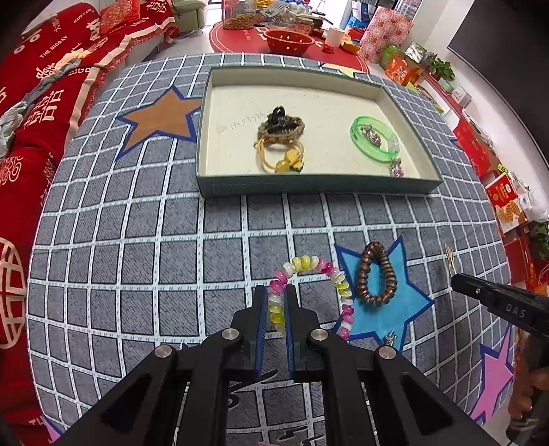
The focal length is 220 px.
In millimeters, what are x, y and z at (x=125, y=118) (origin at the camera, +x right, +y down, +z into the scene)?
(-212, -153, 232)

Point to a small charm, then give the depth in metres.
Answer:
(396, 167), 0.239 metres

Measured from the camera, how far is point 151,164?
204mm

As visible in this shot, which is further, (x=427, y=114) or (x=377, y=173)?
(x=427, y=114)

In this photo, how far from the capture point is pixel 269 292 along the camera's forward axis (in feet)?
0.425

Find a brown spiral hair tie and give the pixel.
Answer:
(375, 274)

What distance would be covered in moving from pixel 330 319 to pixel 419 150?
0.264 meters

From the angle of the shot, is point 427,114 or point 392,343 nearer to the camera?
point 392,343

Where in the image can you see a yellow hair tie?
(284, 161)

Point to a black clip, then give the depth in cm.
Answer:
[281, 123], 22.4 cm

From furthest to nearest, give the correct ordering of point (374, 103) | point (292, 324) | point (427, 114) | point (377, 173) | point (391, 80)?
1. point (391, 80)
2. point (427, 114)
3. point (374, 103)
4. point (377, 173)
5. point (292, 324)

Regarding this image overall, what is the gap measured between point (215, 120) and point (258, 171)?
95mm

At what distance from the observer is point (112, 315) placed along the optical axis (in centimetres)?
13.8

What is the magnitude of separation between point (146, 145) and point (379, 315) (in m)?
0.308

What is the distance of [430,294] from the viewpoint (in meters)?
0.186

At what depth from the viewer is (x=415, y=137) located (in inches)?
10.08

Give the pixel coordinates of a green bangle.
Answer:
(374,141)

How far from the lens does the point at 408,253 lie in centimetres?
20.2

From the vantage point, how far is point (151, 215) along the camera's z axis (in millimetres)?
181

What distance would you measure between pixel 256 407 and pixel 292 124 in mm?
282

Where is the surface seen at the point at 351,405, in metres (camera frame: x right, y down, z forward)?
(0.021, 0.049, 0.041)

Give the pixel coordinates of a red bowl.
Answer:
(289,40)

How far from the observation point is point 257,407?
12.6cm
